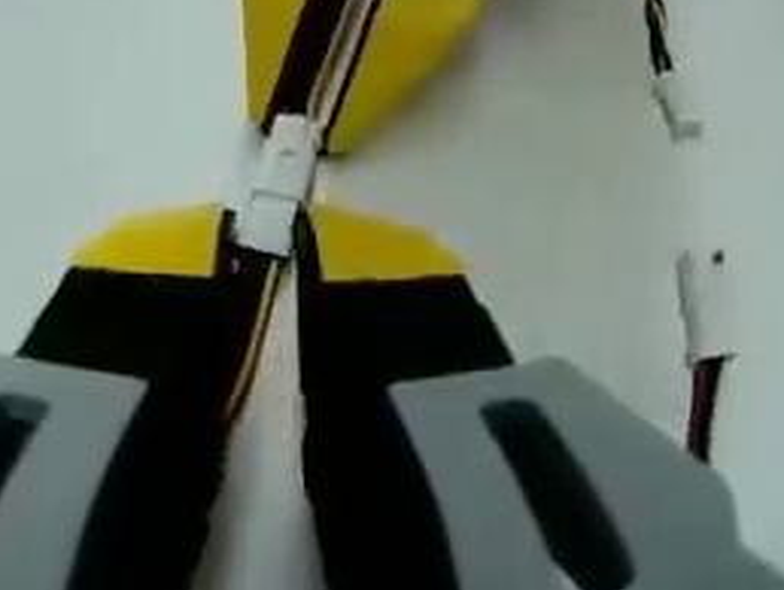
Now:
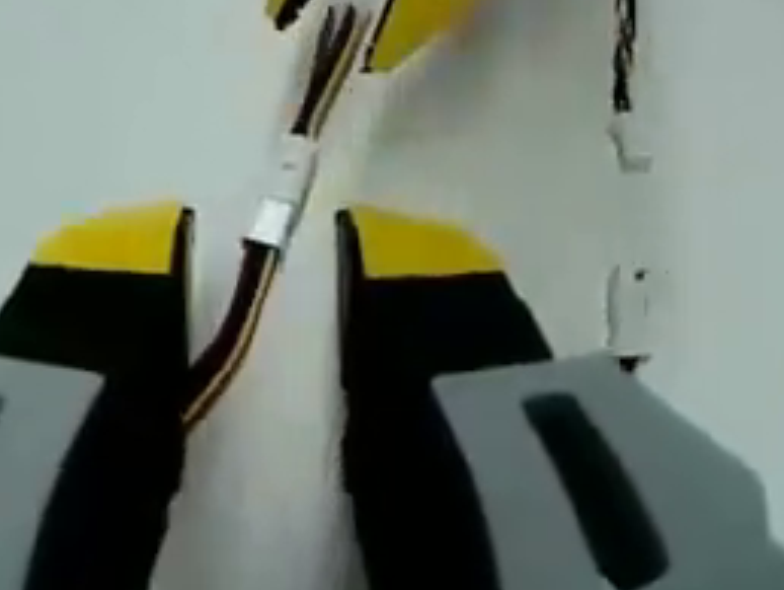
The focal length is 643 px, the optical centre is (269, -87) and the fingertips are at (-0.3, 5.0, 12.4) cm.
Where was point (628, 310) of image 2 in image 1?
[707, 300]
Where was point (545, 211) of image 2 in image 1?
[574, 194]
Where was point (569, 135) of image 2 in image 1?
[598, 106]
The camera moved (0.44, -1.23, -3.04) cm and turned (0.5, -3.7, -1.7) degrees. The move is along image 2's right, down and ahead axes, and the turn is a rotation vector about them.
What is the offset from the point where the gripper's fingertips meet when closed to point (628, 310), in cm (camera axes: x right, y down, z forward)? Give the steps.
Match in image 1: (707, 300)
Lens distortion: too large to triangulate
Depth ≈ 11.7 cm
Right of the camera ≈ 8.8 cm
Down from the camera ≈ 9.8 cm
Offset = (right, down, depth) − fingertips = (8.8, 9.8, 11.7) − (-0.3, 5.0, 12.4) = (9.1, 4.8, -0.7) cm
Between the fingers? no
